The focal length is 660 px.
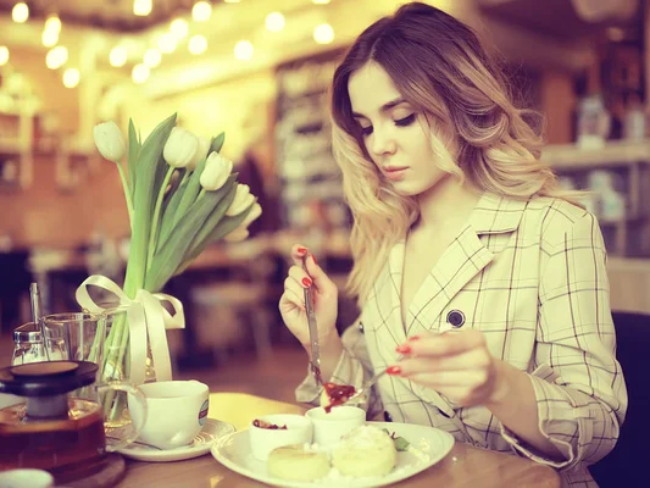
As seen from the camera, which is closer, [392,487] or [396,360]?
[392,487]

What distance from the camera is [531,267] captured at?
51.8 inches

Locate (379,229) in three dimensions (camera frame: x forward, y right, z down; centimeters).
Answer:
(167, 14, -4)

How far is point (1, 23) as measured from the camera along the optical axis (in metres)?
8.19

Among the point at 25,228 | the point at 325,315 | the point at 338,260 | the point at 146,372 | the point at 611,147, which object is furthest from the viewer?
the point at 25,228

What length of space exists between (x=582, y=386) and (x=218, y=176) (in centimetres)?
73

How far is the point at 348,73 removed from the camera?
154 centimetres

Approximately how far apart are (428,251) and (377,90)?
41cm

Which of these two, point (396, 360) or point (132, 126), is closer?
point (132, 126)

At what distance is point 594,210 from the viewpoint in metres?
4.14

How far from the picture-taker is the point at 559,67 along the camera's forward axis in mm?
7066

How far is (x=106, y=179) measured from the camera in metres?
9.38

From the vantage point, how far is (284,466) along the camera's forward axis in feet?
2.96

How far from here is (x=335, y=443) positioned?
3.27 ft

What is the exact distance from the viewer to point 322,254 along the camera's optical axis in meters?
6.87

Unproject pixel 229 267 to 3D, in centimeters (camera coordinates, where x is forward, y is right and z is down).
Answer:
(669, -97, 24)

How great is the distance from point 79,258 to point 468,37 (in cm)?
580

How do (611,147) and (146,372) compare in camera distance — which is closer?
(146,372)

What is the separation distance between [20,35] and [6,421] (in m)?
8.72

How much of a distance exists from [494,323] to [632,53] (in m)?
6.74

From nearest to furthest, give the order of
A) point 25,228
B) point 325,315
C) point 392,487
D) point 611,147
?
point 392,487 < point 325,315 < point 611,147 < point 25,228

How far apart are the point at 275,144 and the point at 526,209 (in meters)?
7.66

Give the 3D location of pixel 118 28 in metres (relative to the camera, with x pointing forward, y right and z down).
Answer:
(8.95, -2.82, -2.95)
